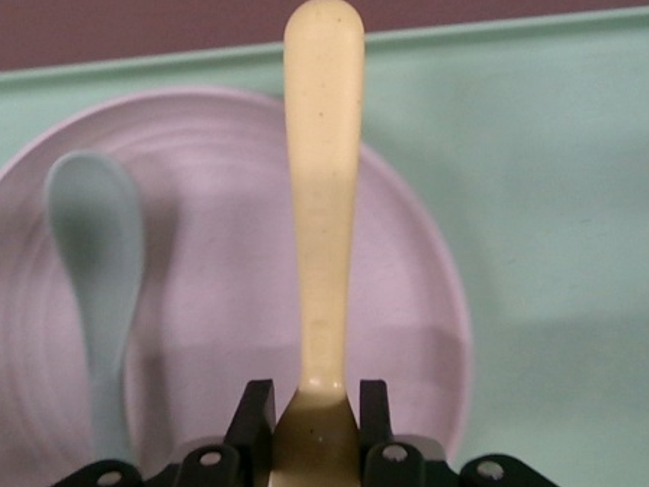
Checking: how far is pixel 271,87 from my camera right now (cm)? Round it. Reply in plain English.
I'd estimate 21 cm.
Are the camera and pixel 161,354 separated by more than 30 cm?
no
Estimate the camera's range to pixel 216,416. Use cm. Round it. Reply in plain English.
The depth is 23 cm.
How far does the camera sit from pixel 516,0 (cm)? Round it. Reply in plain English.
20 cm, roughly.
